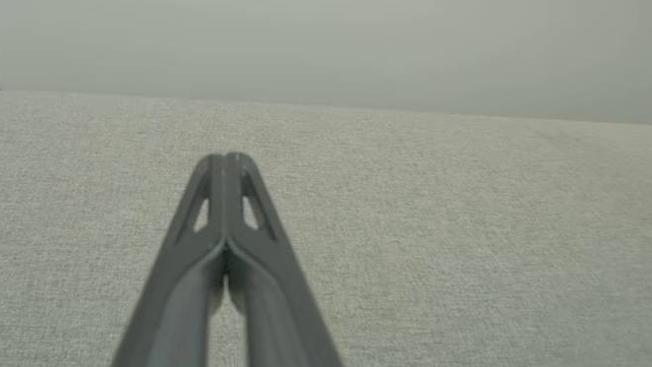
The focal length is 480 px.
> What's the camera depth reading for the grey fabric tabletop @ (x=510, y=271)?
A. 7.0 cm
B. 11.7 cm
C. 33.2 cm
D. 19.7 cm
C. 33.2 cm
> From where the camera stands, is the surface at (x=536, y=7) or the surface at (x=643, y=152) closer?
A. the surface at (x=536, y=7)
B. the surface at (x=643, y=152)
B. the surface at (x=643, y=152)
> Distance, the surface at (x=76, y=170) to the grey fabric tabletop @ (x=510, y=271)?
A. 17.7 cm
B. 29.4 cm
B. 29.4 cm
